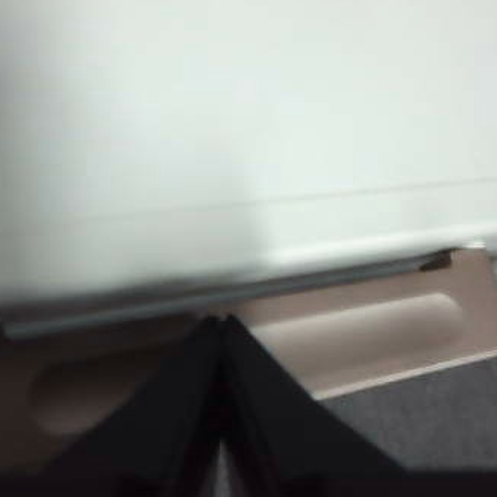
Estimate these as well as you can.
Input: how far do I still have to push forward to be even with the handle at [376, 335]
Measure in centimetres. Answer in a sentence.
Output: The forward distance from the fingertips along the approach axis to the handle at [376, 335] is 2.7 cm.
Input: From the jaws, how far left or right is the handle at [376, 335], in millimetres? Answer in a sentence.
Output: To be in line with the handle at [376, 335], the fingertips should slide 34 mm right.
